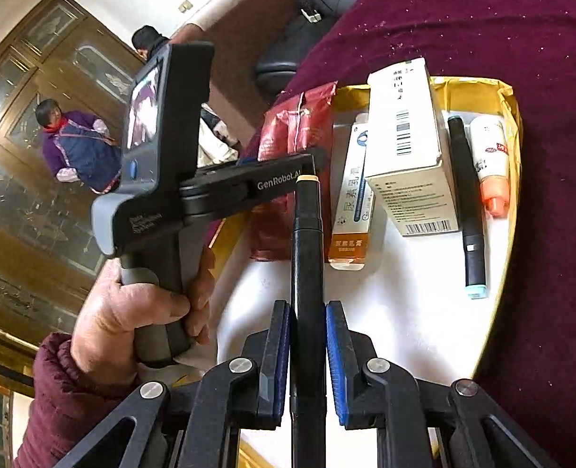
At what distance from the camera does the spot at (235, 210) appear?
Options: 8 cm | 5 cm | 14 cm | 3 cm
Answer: 14 cm
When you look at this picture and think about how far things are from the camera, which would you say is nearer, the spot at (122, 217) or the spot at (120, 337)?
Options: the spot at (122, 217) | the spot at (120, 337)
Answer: the spot at (122, 217)
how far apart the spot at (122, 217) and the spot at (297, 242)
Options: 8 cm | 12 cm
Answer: 8 cm
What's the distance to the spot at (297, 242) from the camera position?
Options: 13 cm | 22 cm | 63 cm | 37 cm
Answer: 13 cm
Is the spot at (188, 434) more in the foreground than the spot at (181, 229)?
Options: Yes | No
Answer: Yes
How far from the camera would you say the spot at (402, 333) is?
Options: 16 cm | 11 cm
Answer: 16 cm
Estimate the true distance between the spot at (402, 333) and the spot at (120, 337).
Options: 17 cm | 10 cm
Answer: 17 cm
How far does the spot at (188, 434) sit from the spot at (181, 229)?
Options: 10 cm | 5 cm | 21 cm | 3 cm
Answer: 10 cm
